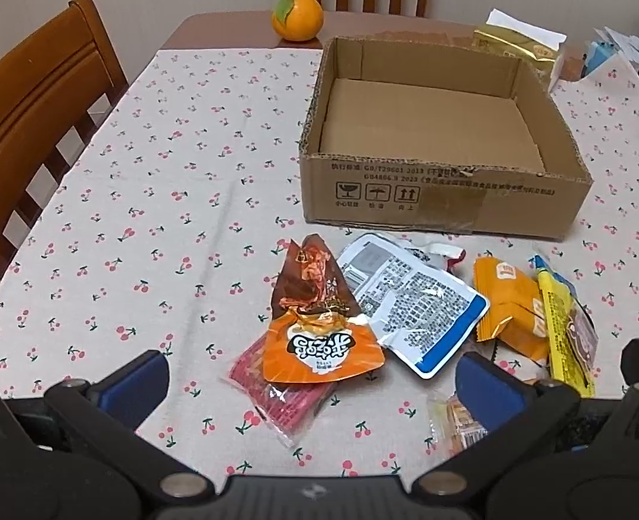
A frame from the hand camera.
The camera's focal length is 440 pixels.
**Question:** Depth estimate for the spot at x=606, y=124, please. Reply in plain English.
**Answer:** That's 19.8 in.

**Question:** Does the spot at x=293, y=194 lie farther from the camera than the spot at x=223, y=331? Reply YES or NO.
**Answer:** YES

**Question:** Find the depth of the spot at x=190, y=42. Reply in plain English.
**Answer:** That's 24.6 in.

